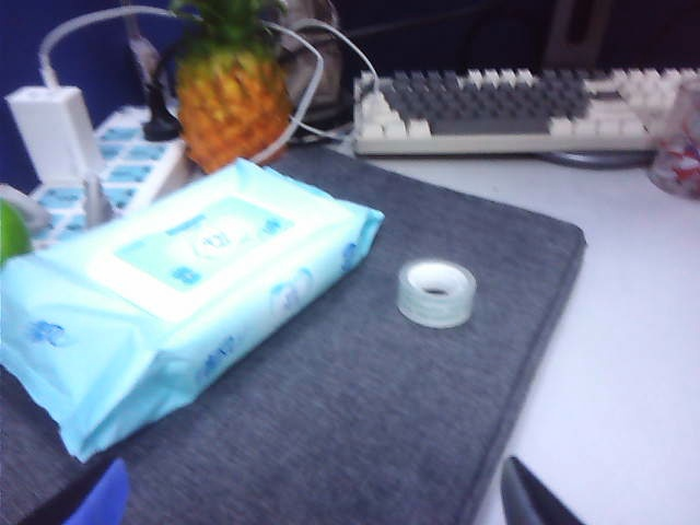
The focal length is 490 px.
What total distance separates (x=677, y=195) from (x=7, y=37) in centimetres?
58.7

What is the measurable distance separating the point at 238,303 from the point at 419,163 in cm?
32.4

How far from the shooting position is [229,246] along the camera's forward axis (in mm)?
283

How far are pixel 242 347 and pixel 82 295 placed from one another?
0.08m

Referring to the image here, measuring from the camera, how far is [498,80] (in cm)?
56.8

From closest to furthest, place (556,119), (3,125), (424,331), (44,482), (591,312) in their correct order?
(44,482), (424,331), (591,312), (3,125), (556,119)

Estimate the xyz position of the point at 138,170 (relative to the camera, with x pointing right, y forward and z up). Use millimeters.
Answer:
(-192, 434, 82)

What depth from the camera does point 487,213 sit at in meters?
0.40

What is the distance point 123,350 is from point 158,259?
63 millimetres

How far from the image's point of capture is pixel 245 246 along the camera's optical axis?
0.28m

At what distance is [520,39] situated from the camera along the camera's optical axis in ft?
2.01

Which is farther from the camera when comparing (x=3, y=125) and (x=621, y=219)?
(x=621, y=219)

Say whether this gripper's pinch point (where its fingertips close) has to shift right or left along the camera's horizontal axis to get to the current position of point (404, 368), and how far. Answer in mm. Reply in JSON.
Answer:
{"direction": "right", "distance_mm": 33}

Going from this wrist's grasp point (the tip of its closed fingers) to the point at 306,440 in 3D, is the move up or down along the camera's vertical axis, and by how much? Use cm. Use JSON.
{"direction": "down", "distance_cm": 4.4}

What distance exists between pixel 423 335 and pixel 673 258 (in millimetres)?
236

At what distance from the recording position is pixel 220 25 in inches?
16.11

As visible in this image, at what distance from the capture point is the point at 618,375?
0.29 metres

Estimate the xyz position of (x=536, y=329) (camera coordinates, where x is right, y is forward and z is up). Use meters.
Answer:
(0.104, 0.294, -0.039)

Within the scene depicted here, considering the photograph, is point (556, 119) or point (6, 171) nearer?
point (6, 171)

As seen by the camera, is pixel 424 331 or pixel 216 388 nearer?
pixel 216 388

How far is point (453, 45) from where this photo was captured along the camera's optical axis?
0.61 m

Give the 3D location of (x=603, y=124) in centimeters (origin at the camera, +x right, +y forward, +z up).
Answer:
(24.8, 50.8, 14.2)

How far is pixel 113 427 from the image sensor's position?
8.43 inches

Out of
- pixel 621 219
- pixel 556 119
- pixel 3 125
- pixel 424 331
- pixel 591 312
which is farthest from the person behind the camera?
pixel 556 119

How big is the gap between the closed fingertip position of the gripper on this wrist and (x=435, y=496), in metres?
0.14

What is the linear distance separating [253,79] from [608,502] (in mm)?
388

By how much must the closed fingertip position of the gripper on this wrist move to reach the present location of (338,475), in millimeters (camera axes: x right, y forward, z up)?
(0, 121, -54)
